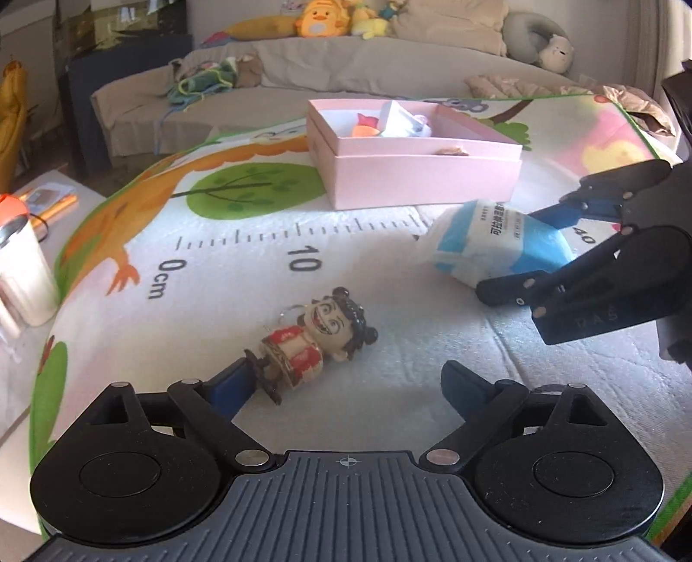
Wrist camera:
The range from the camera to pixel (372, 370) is 16cm.
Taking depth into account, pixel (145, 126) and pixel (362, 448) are 160cm apart.
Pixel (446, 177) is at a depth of 28cm.
